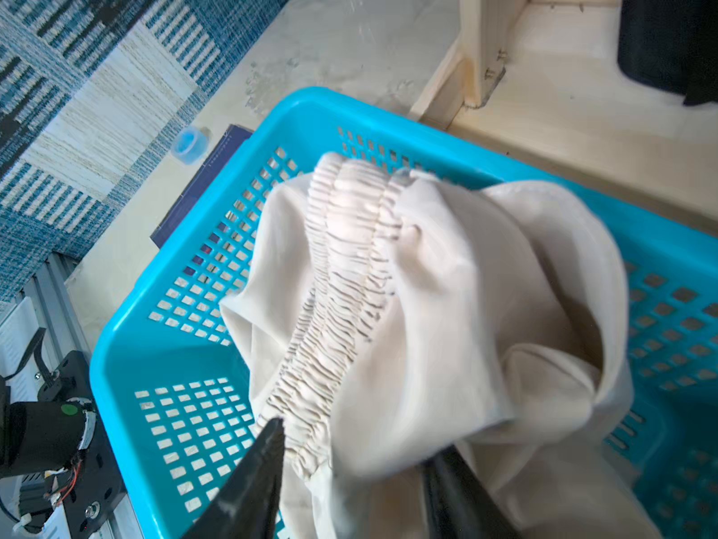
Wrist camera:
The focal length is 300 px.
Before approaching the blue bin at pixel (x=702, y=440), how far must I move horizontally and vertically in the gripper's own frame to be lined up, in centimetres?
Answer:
right: 18 centimeters / down: 6 centimeters
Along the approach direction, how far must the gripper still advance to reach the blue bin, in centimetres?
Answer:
4 centimeters
